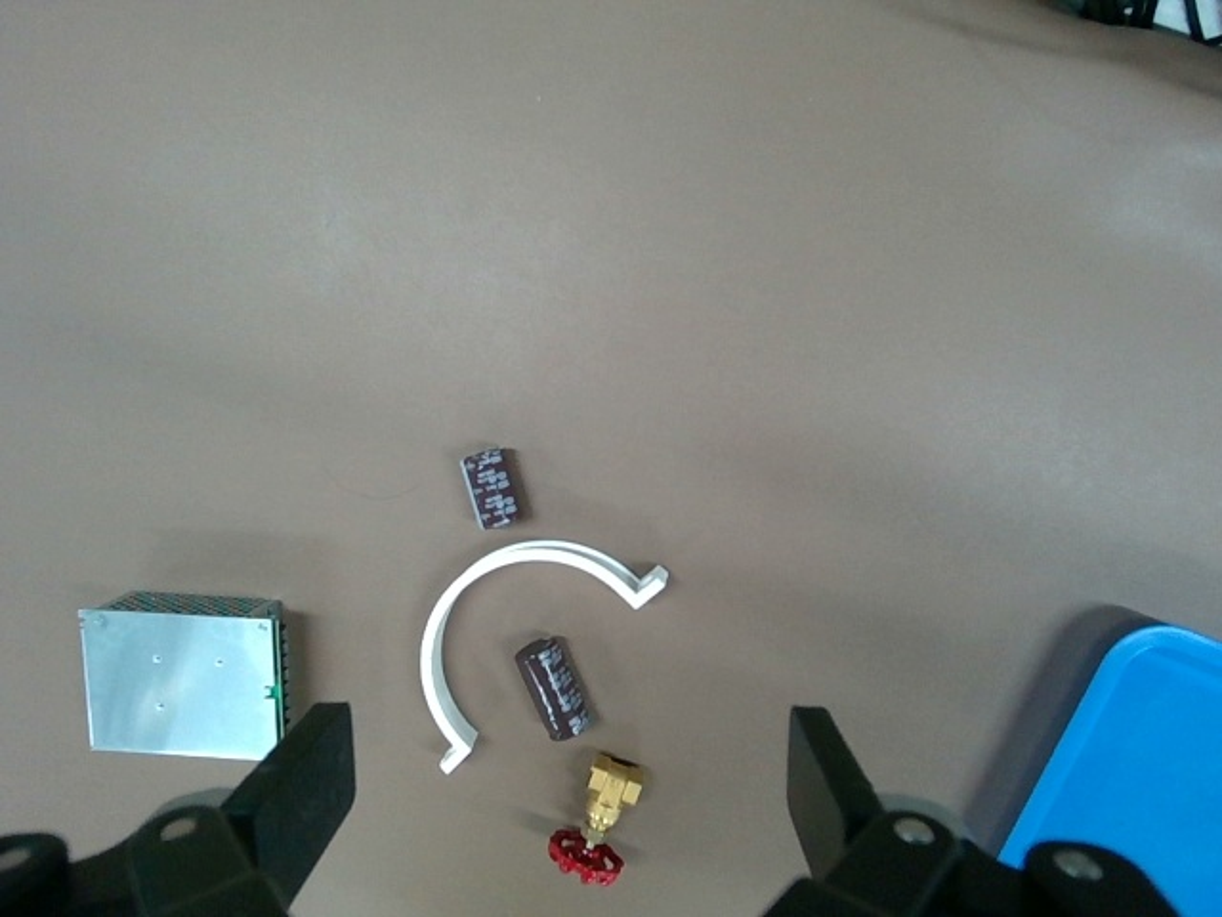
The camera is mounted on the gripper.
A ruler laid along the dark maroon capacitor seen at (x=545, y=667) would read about 64 millimeters.
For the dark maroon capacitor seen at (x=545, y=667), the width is 32 millimeters.
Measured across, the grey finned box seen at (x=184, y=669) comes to 134 millimeters.
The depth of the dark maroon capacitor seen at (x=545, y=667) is 474 millimeters.
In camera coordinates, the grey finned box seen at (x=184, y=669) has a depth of 478 millimeters.
